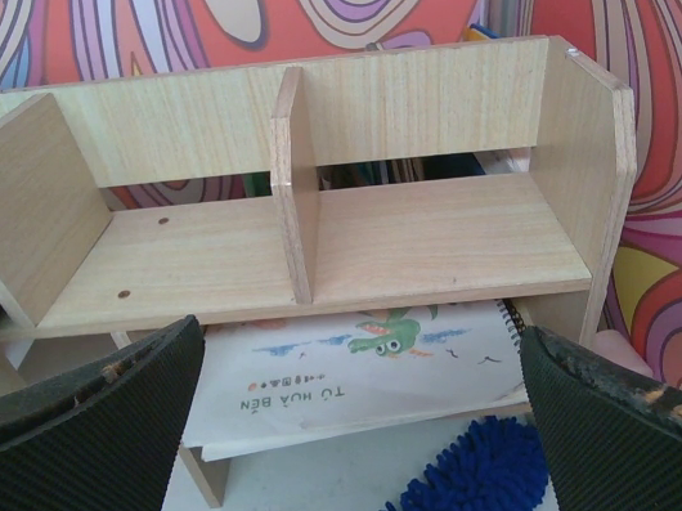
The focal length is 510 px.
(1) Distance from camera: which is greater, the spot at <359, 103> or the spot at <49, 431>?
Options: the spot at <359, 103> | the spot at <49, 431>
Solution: the spot at <359, 103>
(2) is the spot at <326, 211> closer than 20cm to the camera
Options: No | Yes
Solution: No
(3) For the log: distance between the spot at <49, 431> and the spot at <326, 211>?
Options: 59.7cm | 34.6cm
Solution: 34.6cm
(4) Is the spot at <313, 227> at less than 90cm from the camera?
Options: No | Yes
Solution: Yes
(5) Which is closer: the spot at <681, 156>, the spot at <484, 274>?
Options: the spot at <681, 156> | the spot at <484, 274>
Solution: the spot at <484, 274>
